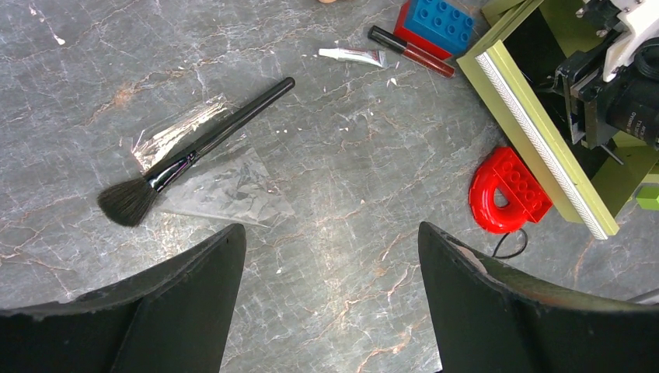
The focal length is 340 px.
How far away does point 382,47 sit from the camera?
0.340 metres

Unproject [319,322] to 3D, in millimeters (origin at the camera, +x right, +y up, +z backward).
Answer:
(-15, -135, -337)

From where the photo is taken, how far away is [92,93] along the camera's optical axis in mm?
264

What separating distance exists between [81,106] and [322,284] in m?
0.257

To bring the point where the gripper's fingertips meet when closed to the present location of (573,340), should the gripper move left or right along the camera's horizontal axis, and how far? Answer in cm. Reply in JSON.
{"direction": "right", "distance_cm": 4.0}

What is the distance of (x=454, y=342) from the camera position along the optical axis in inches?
4.10

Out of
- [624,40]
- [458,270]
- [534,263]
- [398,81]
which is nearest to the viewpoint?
[458,270]

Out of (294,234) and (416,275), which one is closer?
(294,234)

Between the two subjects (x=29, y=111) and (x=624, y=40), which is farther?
(x=29, y=111)

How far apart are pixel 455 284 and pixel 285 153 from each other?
23.7cm

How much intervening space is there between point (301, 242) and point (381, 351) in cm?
15.4

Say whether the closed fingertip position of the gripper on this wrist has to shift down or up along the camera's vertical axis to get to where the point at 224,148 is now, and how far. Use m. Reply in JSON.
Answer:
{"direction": "up", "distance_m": 0.054}

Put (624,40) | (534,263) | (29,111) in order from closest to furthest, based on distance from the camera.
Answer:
(624,40) → (29,111) → (534,263)

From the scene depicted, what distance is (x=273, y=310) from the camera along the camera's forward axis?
0.321 metres

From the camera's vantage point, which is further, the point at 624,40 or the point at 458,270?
the point at 624,40

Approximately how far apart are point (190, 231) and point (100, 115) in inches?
4.63

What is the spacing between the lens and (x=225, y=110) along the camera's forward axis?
296mm

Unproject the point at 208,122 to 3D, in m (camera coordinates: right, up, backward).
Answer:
(-0.110, 0.057, -0.292)

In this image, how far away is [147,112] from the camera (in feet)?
0.908

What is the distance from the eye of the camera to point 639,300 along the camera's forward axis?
1.610ft

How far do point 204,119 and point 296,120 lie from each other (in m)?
0.081

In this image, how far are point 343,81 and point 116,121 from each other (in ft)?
0.657

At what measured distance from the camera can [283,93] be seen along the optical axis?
1.003 feet

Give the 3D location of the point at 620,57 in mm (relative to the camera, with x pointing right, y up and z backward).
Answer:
(202, 92, -235)

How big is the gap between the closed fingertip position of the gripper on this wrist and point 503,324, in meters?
0.086

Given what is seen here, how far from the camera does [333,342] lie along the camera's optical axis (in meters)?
0.343

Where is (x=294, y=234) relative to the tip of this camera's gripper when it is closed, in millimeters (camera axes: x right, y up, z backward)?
(-37, -26, -174)
